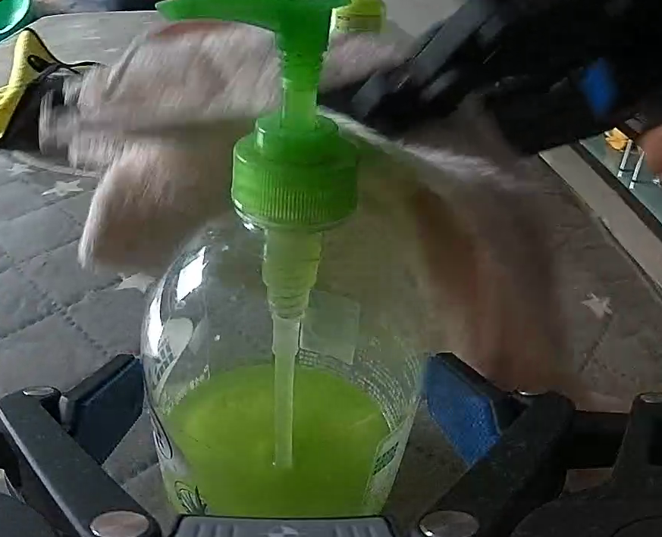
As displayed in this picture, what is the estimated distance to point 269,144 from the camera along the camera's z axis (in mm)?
113

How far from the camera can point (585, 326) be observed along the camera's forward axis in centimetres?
29.3

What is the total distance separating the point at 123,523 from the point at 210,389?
0.197 ft

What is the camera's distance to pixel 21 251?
299 millimetres

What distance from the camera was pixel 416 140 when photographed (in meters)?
0.177

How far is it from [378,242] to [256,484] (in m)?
0.060

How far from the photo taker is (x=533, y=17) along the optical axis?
12.7 cm

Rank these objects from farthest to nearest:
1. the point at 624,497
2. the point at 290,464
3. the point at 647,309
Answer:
the point at 647,309, the point at 290,464, the point at 624,497

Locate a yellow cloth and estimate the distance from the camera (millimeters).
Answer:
(3, 104), 442 millimeters

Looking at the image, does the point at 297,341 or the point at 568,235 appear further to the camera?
the point at 568,235

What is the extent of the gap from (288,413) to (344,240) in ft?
0.130

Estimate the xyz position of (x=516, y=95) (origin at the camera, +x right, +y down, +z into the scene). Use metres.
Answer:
(0.066, -0.060, 0.184)

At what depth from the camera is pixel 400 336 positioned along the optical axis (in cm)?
12.7

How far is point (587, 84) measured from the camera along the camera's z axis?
0.175 m

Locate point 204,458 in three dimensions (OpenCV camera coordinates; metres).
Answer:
(-0.028, 0.043, 0.120)

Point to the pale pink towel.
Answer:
(208, 119)

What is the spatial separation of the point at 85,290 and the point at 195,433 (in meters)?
0.187

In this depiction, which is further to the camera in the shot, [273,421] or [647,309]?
[647,309]

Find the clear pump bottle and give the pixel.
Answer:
(283,376)

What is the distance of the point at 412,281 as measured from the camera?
0.129m
